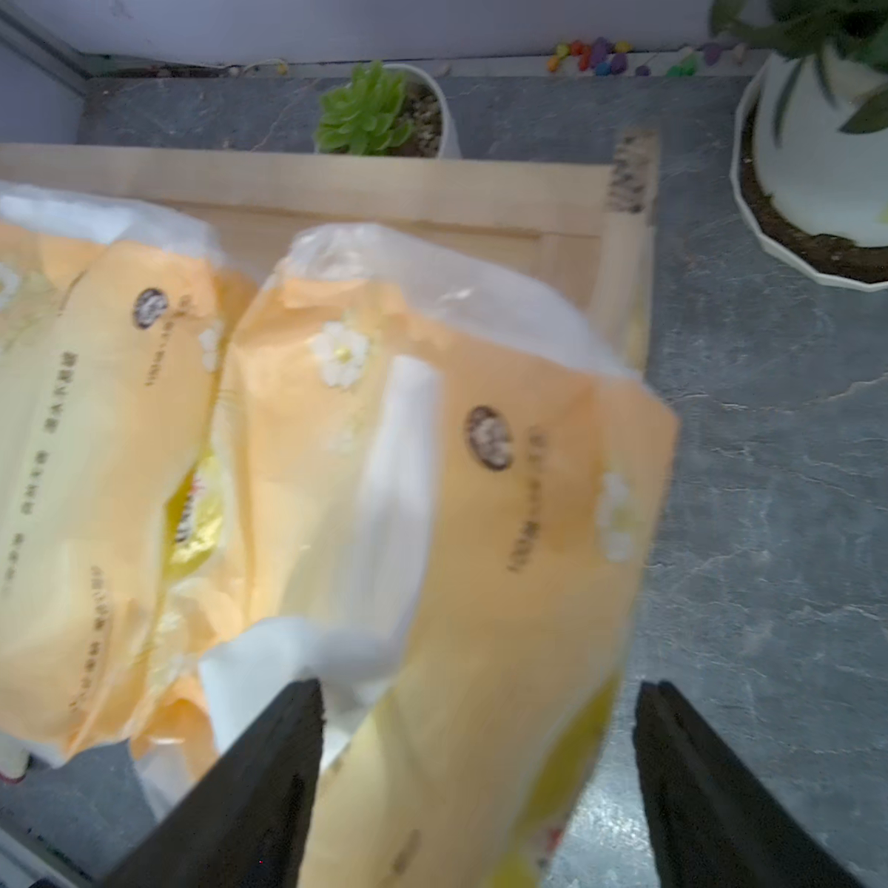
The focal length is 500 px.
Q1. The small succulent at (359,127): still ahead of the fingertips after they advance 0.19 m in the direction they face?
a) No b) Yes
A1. b

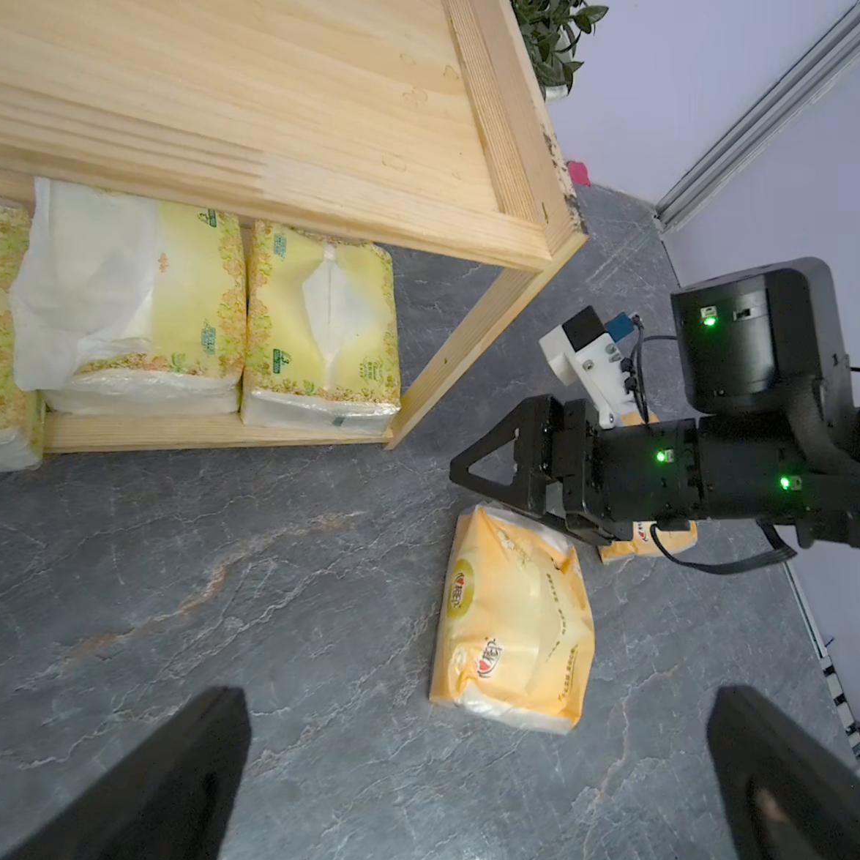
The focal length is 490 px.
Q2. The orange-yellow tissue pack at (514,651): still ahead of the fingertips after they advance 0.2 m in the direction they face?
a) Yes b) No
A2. b

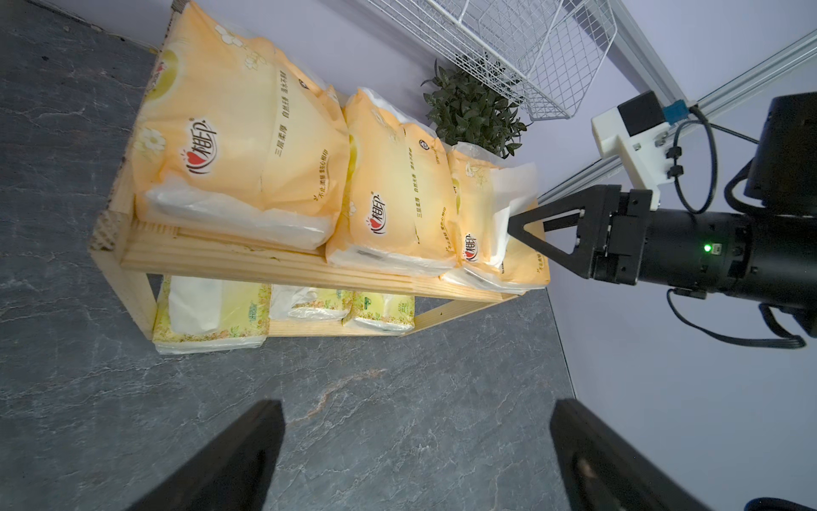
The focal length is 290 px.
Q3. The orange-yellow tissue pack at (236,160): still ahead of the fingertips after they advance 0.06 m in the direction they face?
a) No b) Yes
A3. b

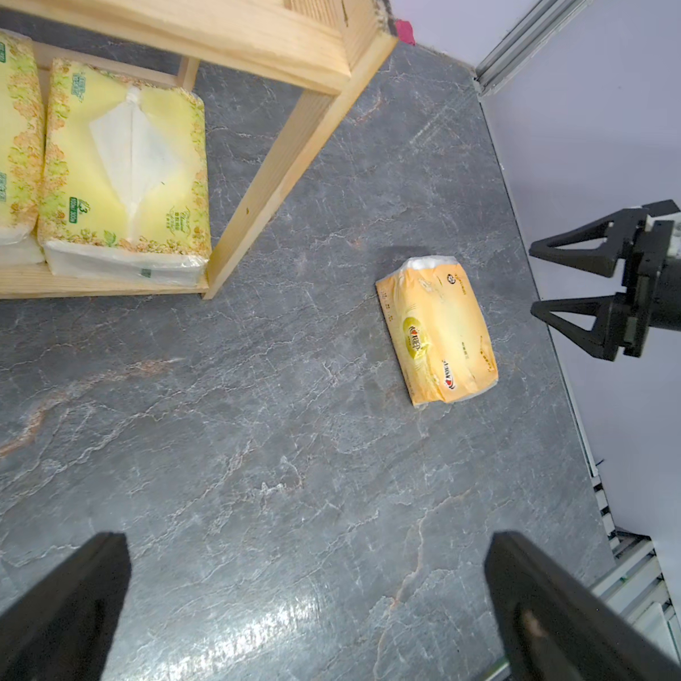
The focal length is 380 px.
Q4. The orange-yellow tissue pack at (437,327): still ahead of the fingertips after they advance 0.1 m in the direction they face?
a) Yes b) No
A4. a

